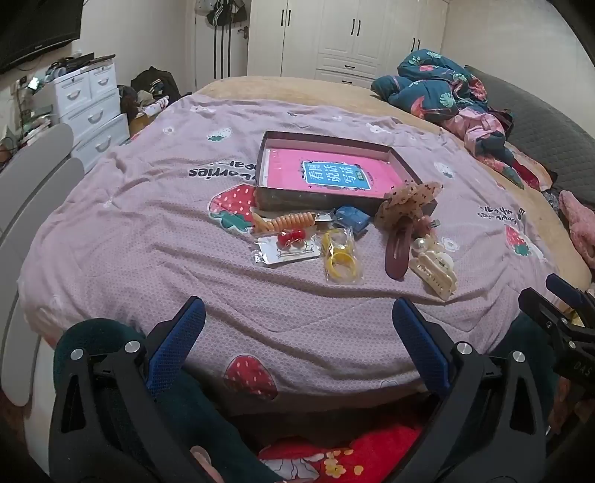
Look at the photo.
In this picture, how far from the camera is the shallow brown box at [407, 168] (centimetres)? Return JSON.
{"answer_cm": 43.9}
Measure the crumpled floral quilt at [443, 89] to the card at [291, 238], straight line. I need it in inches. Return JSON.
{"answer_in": 54.0}
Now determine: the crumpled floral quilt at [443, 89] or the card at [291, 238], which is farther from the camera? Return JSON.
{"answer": "crumpled floral quilt"}
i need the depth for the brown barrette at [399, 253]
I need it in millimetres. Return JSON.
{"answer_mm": 282}
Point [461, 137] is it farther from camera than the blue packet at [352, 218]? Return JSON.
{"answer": true}
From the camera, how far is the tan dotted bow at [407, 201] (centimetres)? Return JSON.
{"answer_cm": 29.5}
